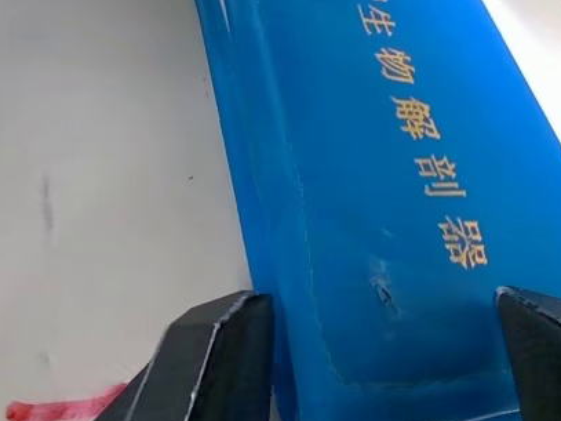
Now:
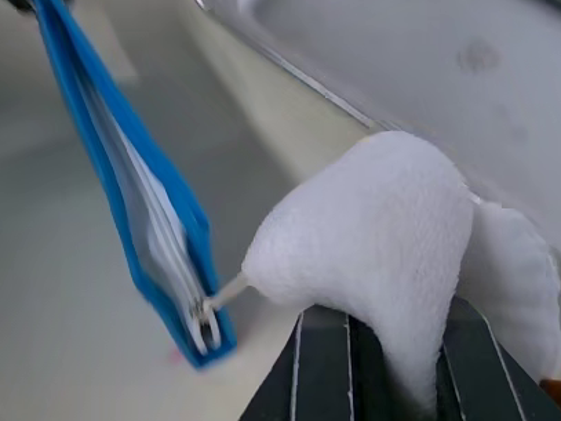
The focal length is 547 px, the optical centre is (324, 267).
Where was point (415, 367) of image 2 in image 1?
moved
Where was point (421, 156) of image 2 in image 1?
moved
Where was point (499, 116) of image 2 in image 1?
out of view
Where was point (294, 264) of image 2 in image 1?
moved
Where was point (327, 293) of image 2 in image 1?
moved
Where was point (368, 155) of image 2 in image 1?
moved
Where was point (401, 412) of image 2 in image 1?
on the gripper
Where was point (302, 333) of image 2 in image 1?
on the gripper
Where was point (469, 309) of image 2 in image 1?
on the gripper
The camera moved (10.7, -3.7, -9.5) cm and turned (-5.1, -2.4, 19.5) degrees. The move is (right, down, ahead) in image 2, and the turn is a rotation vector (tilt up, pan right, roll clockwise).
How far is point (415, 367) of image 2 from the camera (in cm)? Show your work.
Same point in image 1: it moved, so can't triangulate
Depth by eye ≈ 6.8 cm
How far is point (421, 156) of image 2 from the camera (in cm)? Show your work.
Same point in image 1: it moved, so can't triangulate
Depth by eye ≈ 8.9 cm
